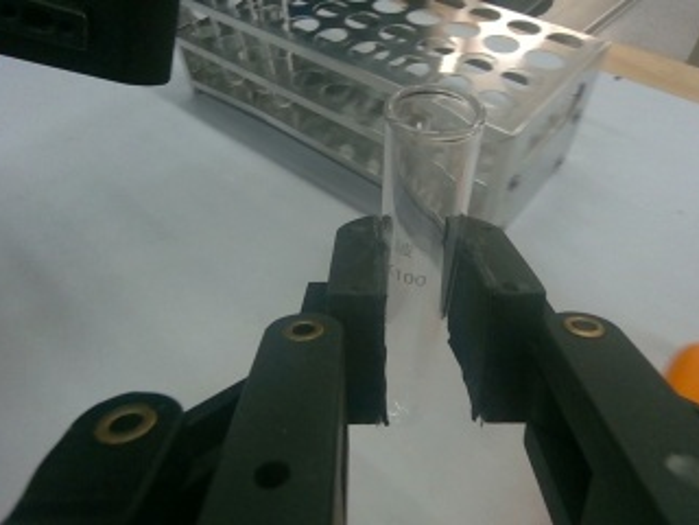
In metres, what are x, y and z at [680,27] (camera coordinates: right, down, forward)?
(1.376, -0.979, 1.870)

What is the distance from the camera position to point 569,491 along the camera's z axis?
64mm

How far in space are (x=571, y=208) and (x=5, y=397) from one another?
0.283 m

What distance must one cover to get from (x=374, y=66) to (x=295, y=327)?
0.591 ft

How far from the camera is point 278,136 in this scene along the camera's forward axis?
0.311 metres

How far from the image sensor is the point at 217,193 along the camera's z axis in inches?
10.96

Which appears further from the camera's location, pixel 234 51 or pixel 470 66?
pixel 234 51

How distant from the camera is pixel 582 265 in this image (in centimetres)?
23.2

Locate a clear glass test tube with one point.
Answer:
(422,187)

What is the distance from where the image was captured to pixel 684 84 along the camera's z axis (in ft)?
1.217

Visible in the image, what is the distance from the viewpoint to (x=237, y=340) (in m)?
0.215

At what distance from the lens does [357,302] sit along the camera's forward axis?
7.5 cm

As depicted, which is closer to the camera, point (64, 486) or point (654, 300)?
point (64, 486)

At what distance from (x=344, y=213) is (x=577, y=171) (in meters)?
0.143

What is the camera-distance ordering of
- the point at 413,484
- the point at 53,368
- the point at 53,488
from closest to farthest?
the point at 53,488, the point at 413,484, the point at 53,368

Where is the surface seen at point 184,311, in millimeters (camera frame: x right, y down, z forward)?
(-76, 23, 227)

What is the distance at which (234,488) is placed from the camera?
0.048m

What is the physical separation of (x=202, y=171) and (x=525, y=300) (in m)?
0.254
